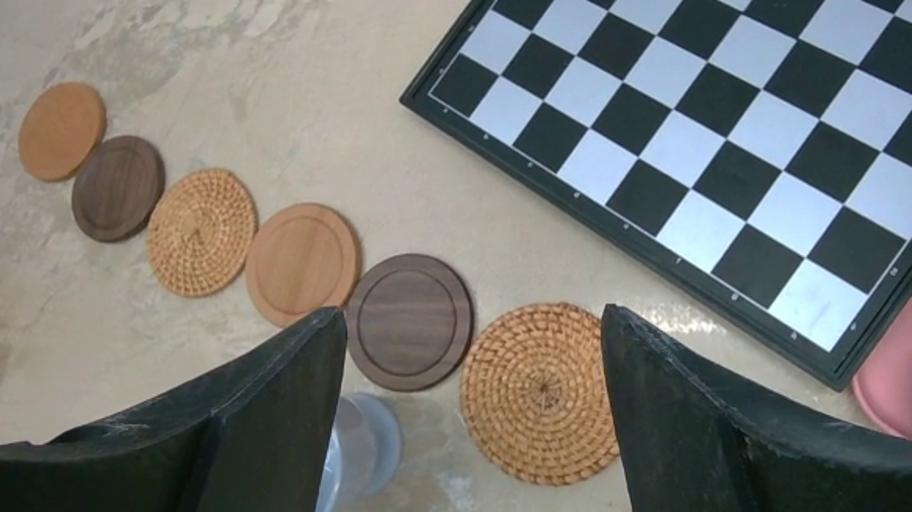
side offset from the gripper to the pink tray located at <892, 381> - Right: 22.1 centimetres.
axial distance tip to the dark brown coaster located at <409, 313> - 14.2 centimetres.
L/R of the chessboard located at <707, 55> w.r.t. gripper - Right.
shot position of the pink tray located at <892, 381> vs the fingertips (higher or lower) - Lower.
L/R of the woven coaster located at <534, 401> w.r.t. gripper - Right.
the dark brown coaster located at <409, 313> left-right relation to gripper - Left.
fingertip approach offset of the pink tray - 6.9 centimetres.
